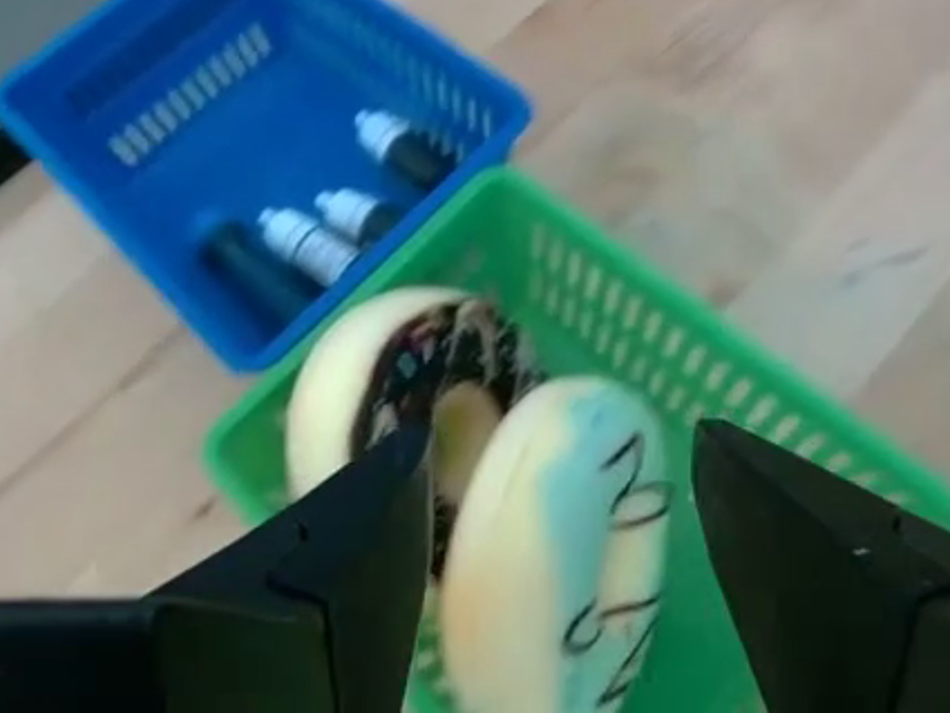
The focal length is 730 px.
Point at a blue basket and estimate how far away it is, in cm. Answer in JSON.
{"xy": [179, 110], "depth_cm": 28.7}
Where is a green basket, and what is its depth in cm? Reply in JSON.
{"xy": [506, 244], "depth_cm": 22.1}
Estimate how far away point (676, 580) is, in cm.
20.6
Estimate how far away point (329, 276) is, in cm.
24.1
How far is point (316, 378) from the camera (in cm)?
16.3
